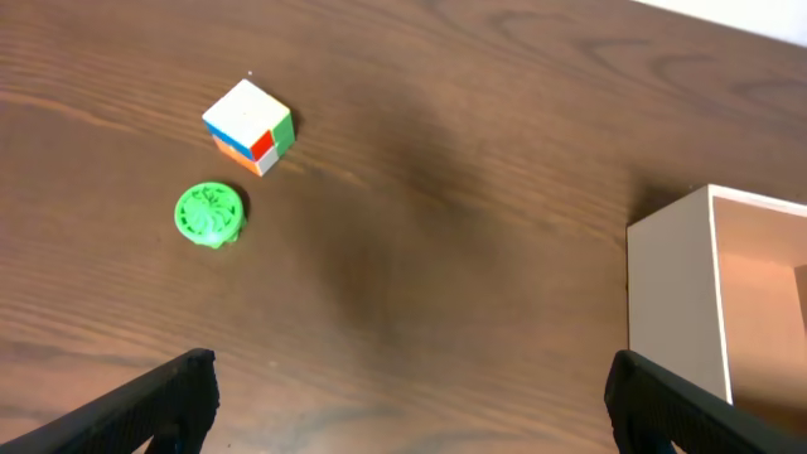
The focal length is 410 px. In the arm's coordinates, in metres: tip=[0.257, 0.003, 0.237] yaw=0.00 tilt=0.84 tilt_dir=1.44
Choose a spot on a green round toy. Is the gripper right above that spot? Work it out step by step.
Green round toy: at (208, 213)
Spot straight below the gripper: (357, 383)
Gap right in the image ≈ -0.128 m
Gap up in the image ≈ 0.126 m
Image right, in the arm's axes = (cos(yaw), sin(yaw)) = (cos(0.00), sin(0.00)) = (1.000, 0.000)
Image up, in the arm's axes = (-sin(yaw), cos(yaw)) = (0.000, 1.000)
Move = gap right · image right + gap up · image up = -0.128 · (1.000, 0.000) + 0.126 · (0.000, 1.000) = (-0.128, 0.126) m
Target = tip + move = (0.257, 0.003) + (-0.128, 0.126) = (0.129, 0.129) m
Distance to move = √((-0.128)² + 0.126²) = 0.180 m
Lined up (within 0.02 m)? 0.180 ≥ 0.02, so no
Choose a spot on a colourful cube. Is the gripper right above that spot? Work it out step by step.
Colourful cube: at (247, 120)
Spot straight below the gripper: (357, 383)
Gap right in the image ≈ -0.103 m
Gap up in the image ≈ 0.199 m
Image right, in the arm's axes = (cos(yaw), sin(yaw)) = (cos(0.00), sin(0.00)) = (1.000, 0.000)
Image up, in the arm's axes = (-sin(yaw), cos(yaw)) = (0.000, 1.000)
Move = gap right · image right + gap up · image up = -0.103 · (1.000, 0.000) + 0.199 · (0.000, 1.000) = (-0.103, 0.199) m
Target = tip + move = (0.257, 0.003) + (-0.103, 0.199) = (0.154, 0.202) m
Distance to move = √((-0.103)² + 0.199²) = 0.224 m
Lined up (within 0.02 m)? 0.224 ≥ 0.02, so no
